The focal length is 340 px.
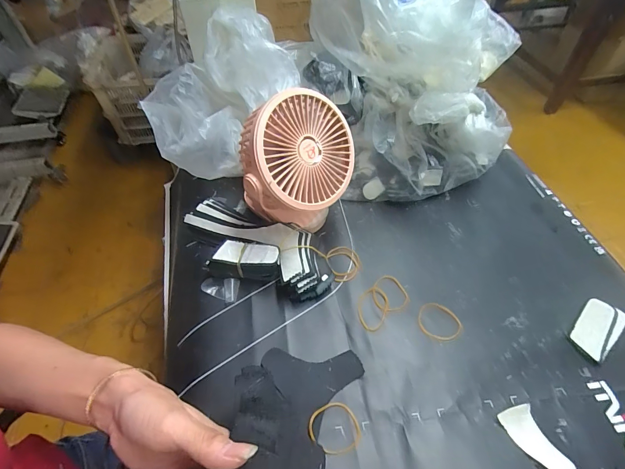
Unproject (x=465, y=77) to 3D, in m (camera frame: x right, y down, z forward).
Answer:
(0.193, -0.198, 0.431)

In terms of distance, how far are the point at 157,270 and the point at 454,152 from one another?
1.138 m

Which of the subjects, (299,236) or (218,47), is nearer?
(299,236)

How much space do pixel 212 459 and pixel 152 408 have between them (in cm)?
5.3

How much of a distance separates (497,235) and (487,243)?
2.5cm

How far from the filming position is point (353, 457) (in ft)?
0.952

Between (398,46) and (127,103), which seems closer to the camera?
(398,46)

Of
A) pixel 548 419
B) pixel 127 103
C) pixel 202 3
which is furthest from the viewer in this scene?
pixel 127 103

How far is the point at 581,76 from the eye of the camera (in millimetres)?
1560

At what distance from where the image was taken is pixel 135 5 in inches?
55.58

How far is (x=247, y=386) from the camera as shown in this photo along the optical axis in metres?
0.243

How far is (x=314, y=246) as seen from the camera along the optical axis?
39.8cm

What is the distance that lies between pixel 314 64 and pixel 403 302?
338 mm

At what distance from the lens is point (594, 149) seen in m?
1.505

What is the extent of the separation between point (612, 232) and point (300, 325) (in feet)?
5.184

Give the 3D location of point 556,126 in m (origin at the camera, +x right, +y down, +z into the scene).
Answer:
(1.100, -0.487, 1.542)

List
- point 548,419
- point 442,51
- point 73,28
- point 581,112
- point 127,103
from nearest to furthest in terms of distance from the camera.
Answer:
point 548,419 → point 442,51 → point 127,103 → point 581,112 → point 73,28

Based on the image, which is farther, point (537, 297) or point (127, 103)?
point (127, 103)

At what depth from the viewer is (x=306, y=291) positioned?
1.254 ft

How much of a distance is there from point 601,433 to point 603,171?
1.605m

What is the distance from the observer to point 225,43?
1.521 feet

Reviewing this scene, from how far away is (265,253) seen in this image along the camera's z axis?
1.252ft

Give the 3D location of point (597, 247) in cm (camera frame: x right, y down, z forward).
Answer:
(35.1, 1.7, 42.2)
